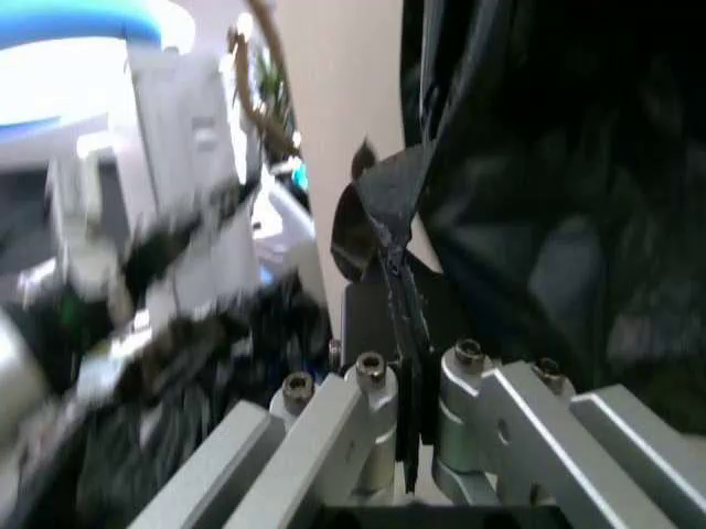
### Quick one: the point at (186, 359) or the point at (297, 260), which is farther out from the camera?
The point at (297, 260)

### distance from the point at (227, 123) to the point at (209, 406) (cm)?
85.7 cm

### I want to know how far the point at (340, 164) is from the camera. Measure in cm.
62.7 cm

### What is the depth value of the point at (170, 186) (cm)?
113.9 cm

